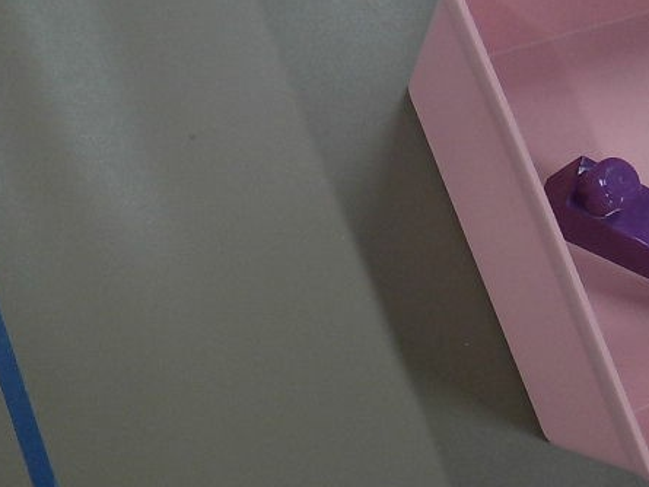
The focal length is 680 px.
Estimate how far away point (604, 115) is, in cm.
40.7
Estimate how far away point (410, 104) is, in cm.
38.6
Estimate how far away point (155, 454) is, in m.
0.331
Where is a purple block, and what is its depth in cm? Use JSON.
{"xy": [607, 212], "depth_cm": 34.4}
